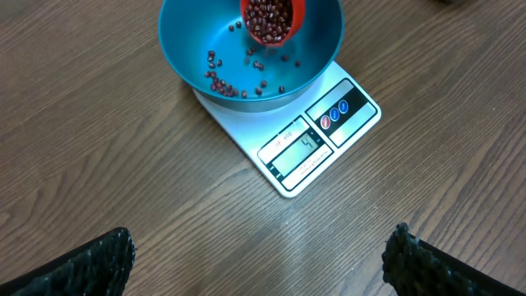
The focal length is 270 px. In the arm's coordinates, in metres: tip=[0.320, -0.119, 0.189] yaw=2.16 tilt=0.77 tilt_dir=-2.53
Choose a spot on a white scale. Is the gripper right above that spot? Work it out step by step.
White scale: pixel (292, 138)
Spot straight below the gripper: (266, 238)
Gap right in the picture ≈ 0.028 m
Gap up in the picture ≈ 0.104 m
Picture right, in the arm's axes = (cos(yaw), sin(yaw)) = (cos(2.16), sin(2.16)) = (-0.556, 0.831)
Picture up, in the arm's axes = (-sin(yaw), cos(yaw)) = (-0.831, -0.556)
Move = gap right · picture right + gap up · picture up = 0.028 · (-0.556, 0.831) + 0.104 · (-0.831, -0.556) = (-0.102, -0.035) m
Goal = tip + move = (0.320, -0.119) + (-0.102, -0.035) = (0.218, -0.154) m
Distance to move = √((-0.102)² + (-0.035)²) = 0.108 m
Lined up (within 0.02 m)? 0.108 ≥ 0.02, so no
